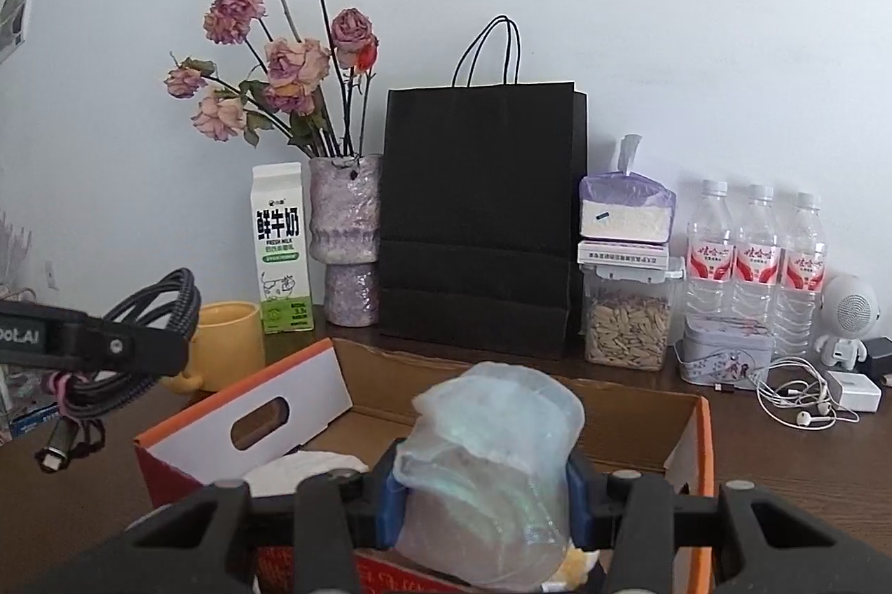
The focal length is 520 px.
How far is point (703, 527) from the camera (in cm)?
8.7
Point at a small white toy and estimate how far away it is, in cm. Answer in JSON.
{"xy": [851, 310], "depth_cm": 53.2}
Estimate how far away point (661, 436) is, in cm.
37.8
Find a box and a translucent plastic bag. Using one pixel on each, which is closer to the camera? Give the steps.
Box: pixel (337, 396), depth ≈ 46.5 cm
Translucent plastic bag: pixel (481, 465), depth ≈ 10.9 cm
Depths: 10.9 < 46.5
Closer: translucent plastic bag
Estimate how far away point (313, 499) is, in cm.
8.3
